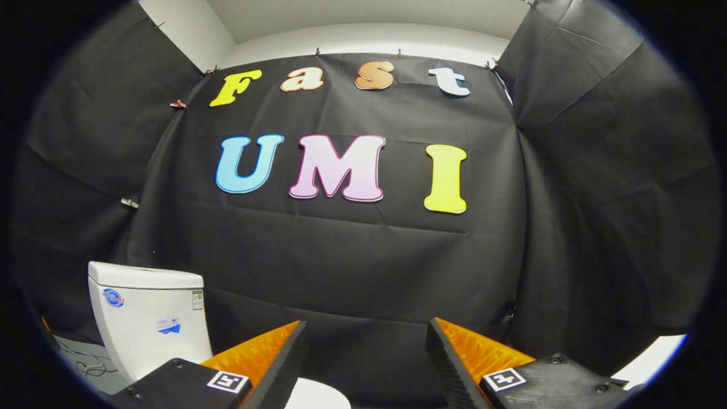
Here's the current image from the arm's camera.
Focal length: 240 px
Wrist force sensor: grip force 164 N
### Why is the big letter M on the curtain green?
It isn't green; it's pink or light purple.

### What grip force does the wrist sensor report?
164 N

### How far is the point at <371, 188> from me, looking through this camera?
Roughly 92.6 centimeters.

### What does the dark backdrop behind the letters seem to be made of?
Black fabric or similar sheeting

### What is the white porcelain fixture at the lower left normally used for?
As a toilet

